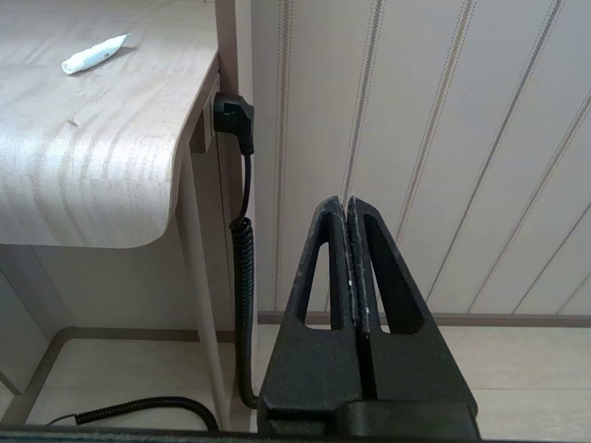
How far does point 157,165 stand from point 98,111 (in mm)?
73

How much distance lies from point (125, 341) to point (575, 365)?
1.13 m

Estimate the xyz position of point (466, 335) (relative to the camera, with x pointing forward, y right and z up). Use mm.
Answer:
(1014, 447, -299)

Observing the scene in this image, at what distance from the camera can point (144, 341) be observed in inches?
39.36

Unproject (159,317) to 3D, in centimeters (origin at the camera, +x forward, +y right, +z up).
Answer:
(95.5, -32.6, -23.0)

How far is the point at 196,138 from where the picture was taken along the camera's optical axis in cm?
32.5

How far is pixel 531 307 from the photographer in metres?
0.98

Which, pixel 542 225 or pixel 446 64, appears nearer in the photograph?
pixel 446 64

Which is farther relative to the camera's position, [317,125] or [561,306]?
[561,306]

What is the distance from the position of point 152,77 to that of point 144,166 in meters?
0.11

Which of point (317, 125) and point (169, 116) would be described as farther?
point (317, 125)

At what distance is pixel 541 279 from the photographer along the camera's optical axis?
2.947ft

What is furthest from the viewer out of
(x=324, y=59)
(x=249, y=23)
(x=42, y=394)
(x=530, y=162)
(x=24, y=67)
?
(x=42, y=394)

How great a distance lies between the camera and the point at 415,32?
523mm

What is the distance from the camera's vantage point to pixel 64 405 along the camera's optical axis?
0.89m

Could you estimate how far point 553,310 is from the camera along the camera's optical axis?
992mm

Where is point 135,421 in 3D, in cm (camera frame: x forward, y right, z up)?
(87.6, -35.2, -44.1)

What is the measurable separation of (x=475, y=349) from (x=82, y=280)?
3.101 feet

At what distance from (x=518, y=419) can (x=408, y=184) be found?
623 mm

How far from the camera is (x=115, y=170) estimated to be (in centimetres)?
25.5

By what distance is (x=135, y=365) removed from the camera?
956 mm

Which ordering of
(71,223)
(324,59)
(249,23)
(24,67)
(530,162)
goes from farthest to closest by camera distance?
1. (530,162)
2. (324,59)
3. (249,23)
4. (24,67)
5. (71,223)

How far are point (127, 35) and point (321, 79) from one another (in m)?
0.27
